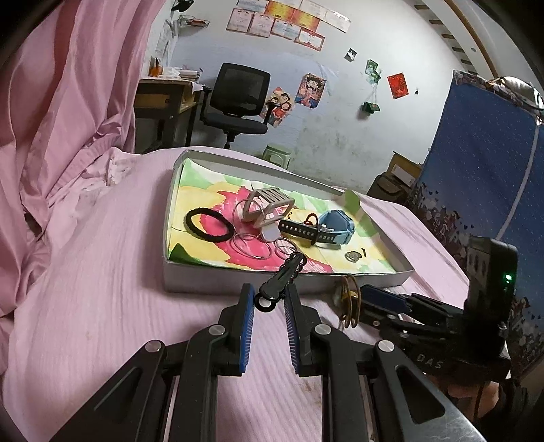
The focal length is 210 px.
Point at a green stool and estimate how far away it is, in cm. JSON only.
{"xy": [277, 154], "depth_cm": 180.0}
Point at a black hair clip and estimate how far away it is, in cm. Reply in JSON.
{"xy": [280, 279], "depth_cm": 12.2}
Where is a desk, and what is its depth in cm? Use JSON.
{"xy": [163, 99], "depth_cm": 64.4}
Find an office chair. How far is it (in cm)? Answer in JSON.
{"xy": [238, 99], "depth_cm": 145.9}
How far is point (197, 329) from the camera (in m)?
0.13
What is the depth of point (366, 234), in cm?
36.5
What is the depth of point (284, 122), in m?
1.86
